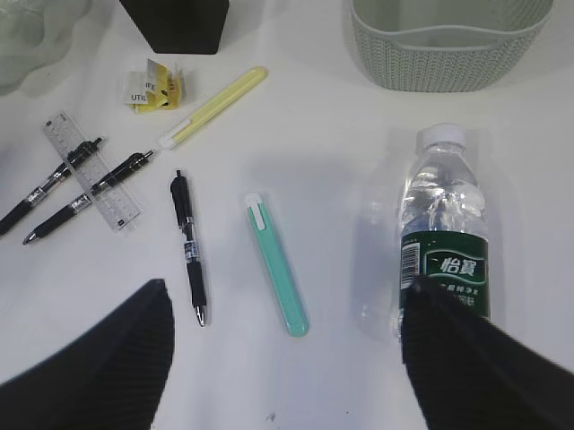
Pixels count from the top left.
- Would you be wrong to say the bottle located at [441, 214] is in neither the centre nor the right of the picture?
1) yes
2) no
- 1
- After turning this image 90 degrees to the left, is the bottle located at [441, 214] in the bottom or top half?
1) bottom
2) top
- 2
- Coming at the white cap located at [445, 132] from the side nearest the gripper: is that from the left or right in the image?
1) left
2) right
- 1
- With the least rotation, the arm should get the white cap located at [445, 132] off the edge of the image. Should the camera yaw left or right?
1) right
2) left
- 2
